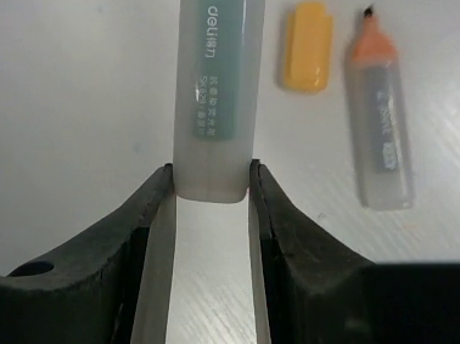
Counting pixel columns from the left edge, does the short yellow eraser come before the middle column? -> no
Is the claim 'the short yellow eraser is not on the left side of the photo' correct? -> yes
